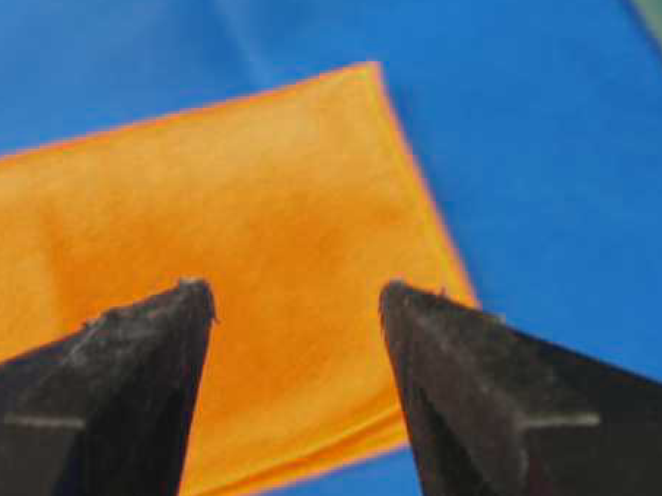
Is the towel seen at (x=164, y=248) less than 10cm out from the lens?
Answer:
No
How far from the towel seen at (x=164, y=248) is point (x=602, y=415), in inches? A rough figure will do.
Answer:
Approximately 10in
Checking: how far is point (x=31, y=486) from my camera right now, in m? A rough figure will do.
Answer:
Approximately 0.08m
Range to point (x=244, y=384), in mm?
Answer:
Approximately 326mm
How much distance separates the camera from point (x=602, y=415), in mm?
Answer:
Approximately 97mm
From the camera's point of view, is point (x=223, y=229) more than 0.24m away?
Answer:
Yes
